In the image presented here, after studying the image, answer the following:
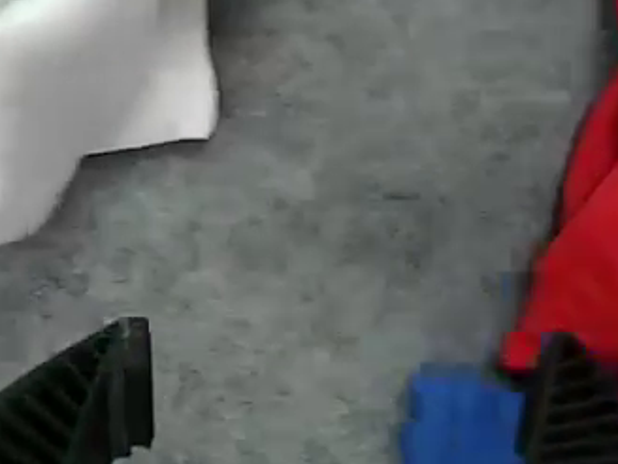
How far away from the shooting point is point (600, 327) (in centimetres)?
22.4

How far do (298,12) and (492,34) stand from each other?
4.9 cm

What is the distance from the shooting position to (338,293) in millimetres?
231

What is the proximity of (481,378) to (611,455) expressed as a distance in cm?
13.9

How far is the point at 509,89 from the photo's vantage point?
0.23 m

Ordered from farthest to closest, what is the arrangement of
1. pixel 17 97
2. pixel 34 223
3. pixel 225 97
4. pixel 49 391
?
pixel 225 97, pixel 34 223, pixel 17 97, pixel 49 391

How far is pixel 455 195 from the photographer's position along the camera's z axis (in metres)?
0.23

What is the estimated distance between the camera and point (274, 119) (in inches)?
8.51

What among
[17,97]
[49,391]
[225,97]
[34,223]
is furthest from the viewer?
[225,97]

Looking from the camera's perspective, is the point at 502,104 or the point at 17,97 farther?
the point at 502,104

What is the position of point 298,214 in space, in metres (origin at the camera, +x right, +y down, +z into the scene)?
(-0.003, -0.005, 0.223)

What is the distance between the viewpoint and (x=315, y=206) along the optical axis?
224 millimetres

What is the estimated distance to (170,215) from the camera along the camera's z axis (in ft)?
0.71

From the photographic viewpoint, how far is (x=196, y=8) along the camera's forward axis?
20.3 cm

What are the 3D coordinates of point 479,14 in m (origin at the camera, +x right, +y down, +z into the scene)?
(0.042, -0.054, 0.219)

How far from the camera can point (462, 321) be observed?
9.38 inches

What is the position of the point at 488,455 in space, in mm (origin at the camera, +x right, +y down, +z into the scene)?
(45, 57, 231)

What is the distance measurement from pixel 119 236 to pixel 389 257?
7.1 cm

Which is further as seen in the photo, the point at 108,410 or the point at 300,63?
the point at 300,63

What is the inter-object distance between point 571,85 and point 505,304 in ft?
0.19

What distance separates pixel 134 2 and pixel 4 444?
0.327 feet

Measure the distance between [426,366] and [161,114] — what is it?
0.10m

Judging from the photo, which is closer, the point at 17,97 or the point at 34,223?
the point at 17,97
